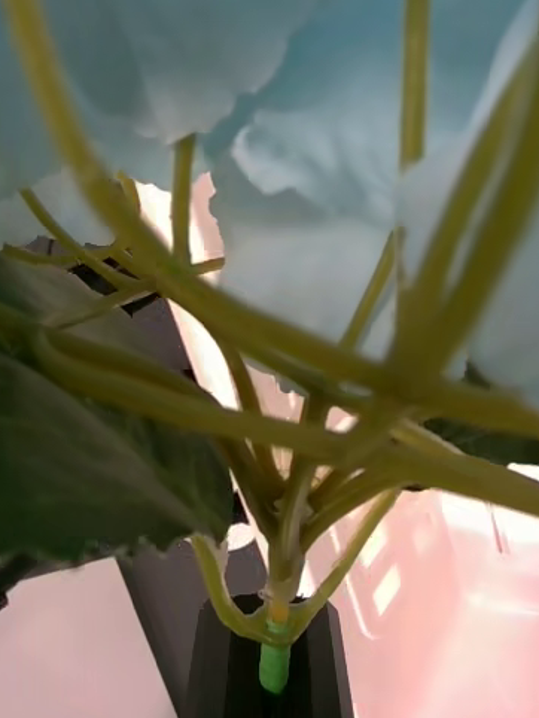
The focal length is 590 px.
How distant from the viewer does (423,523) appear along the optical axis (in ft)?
0.960

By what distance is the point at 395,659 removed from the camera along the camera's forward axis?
268 millimetres

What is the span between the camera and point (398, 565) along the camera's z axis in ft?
0.899

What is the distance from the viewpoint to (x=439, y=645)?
0.960 ft

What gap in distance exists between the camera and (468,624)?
301mm

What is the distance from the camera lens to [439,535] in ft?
0.990

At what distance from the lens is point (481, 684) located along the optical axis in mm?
275

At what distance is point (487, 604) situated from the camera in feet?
0.993
